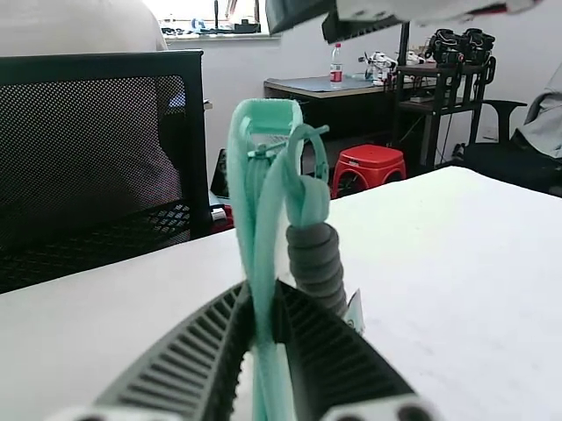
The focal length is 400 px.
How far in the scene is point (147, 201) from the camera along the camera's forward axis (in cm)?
74.3

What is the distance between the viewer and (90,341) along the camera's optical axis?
350mm

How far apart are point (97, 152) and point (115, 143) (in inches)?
1.25

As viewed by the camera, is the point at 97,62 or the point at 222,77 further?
the point at 222,77

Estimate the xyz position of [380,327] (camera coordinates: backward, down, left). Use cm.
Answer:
(-33.0, 9.8, -8.2)

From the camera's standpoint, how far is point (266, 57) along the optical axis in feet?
8.593

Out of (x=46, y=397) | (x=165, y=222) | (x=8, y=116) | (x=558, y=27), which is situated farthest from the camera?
(x=558, y=27)

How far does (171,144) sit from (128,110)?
0.095 metres

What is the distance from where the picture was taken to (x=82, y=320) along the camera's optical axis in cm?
37.6

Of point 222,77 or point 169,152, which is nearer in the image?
point 169,152

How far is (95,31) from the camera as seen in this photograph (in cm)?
66.1

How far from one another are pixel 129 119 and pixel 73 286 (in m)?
0.316

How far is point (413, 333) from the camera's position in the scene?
1.052 feet

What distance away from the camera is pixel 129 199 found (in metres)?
0.721

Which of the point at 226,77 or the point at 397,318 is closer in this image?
the point at 397,318

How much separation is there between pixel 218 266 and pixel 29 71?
38.5cm

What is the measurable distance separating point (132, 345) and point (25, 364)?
0.088 metres

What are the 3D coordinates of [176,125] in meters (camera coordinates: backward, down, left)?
(-0.685, -0.143, 0.182)

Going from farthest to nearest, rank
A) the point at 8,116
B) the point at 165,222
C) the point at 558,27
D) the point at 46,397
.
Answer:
the point at 558,27, the point at 165,222, the point at 8,116, the point at 46,397

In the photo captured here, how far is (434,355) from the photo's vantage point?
30.0cm

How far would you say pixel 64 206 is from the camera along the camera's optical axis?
2.184ft

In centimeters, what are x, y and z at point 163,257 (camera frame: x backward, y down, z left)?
(-46.1, 5.6, 13.7)

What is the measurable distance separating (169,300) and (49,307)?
0.404 feet
